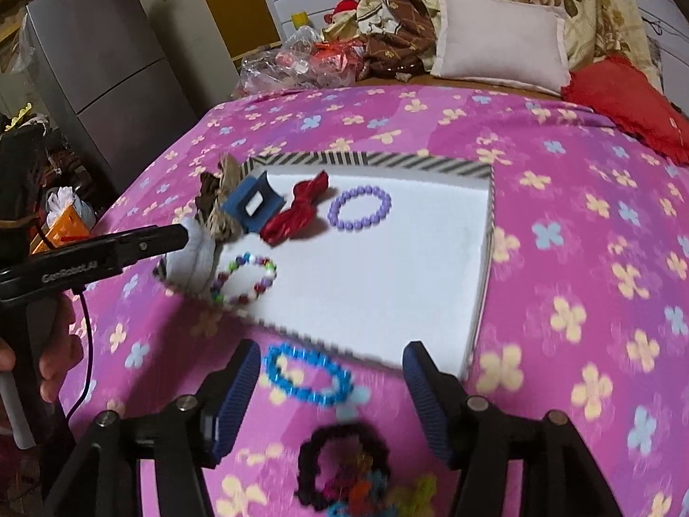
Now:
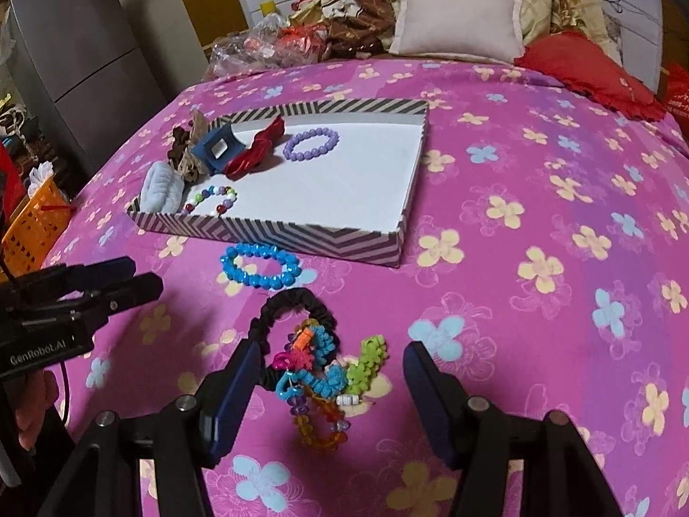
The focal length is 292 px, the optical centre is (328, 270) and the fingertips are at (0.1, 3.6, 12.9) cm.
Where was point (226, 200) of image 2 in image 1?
[265, 278]
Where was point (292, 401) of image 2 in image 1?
out of view
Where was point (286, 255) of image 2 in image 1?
[338, 367]
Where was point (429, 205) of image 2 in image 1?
[493, 310]
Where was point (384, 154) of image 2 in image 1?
[444, 231]
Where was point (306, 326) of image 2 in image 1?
[359, 461]
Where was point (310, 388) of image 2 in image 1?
out of view
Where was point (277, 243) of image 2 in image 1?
[328, 355]
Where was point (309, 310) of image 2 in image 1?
[362, 442]
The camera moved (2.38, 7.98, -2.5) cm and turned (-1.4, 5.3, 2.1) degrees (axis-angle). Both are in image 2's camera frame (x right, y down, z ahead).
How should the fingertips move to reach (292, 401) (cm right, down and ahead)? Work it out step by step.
Match in image 1: out of view, so can't triangulate
Depth ≈ 16.2 cm
Right of the camera ≈ -2.2 cm
Down from the camera ≈ 7.9 cm
From the fingertips = (right, down, depth) - fingertips = (-2.2, 7.9, 16.2) - (0.1, 3.6, 12.9) = (-2.3, 4.3, 3.3) cm
Between the fingers? no
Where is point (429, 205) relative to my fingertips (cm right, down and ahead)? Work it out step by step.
Match in image 1: (493, 310)
Lens distortion: too large to triangulate
Depth ≈ 24.0 cm
Right of the camera ≈ 8.8 cm
Down from the camera ≈ -5.7 cm
From the fingertips = (right, down, depth) - fingertips = (8.8, -5.7, 24.0) - (0.1, 3.6, 12.9) = (8.7, -9.3, 11.1) cm
Between the fingers? no
